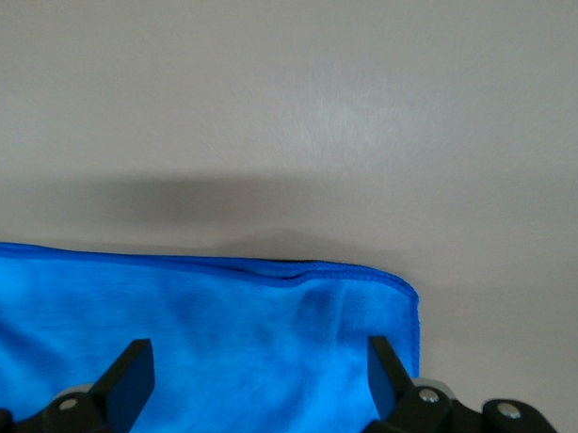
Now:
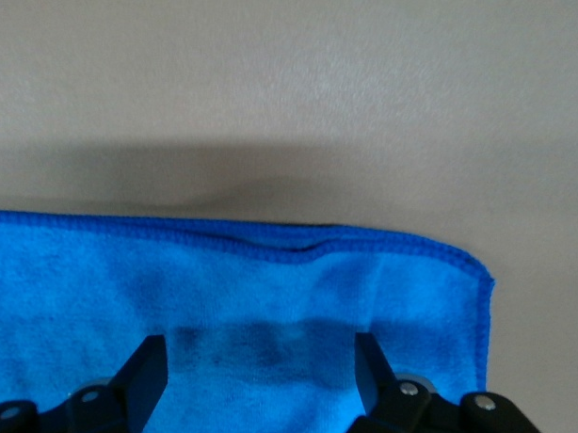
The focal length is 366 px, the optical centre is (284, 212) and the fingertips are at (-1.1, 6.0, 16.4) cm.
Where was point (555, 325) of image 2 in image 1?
[468, 328]
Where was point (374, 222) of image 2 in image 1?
[339, 258]
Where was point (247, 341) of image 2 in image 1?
[253, 342]
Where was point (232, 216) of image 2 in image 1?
[244, 254]
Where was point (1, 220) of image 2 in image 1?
[86, 259]
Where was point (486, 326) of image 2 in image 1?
[416, 329]
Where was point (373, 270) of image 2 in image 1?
[339, 291]
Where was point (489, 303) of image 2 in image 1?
[418, 313]
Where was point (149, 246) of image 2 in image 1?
[187, 275]
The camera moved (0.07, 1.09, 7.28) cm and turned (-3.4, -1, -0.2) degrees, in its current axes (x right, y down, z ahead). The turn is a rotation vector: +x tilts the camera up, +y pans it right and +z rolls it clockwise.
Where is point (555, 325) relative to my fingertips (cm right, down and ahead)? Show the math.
Same point in image 1: (468, 328)
Lens distortion: small
Without the rotation = (468, 328) rotated by (3.4, 1, 0.2) degrees = (473, 306)
Shift in x = 473 - 555 = -82 px
Pixels from centre = 473 - 284 = 189 px
Depth = (focal length · move right - pixels from centre · move ahead) / shift = (366 · 0.07 - 189 · 7.28) / (-82) = (25.62 - 1375.92) / (-82) = -1350.3 / (-82) = 16.5 cm
Right of the camera ≈ 12.4 cm
Down from the camera ≈ 5.2 cm
Offset = (right, down, depth) - fingertips = (12.4, 5.2, 16.5) - (-1.1, 6.0, 16.4) = (13.5, -0.8, 0.1) cm
Between the fingers? no
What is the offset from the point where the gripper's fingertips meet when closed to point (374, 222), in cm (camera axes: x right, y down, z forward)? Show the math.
Same point in image 1: (339, 258)
Lens distortion: small
Without the rotation = (339, 258) rotated by (3.4, 1, 0.2) degrees = (345, 236)
Shift in x = 345 - 374 = -29 px
Pixels from centre = 345 - 284 = 61 px
Depth = (focal length · move right - pixels from centre · move ahead) / shift = (366 · 0.07 - 61 · 7.28) / (-29) = (25.62 - 444.08) / (-29) = -418.46 / (-29) = 14.4 cm
Right of the camera = (x - centre x) · depth / focal length = (374 - 284) · 14.4 / 366 = 3.5 cm
Down from the camera = (y - centre y) · depth / focal length = (222 - 212) · 14.4 / 366 = 0.4 cm
Offset = (right, down, depth) - fingertips = (3.5, 0.4, 14.4) - (-1.1, 6.0, 16.4) = (4.6, -5.6, -2.0) cm
Between the fingers? no
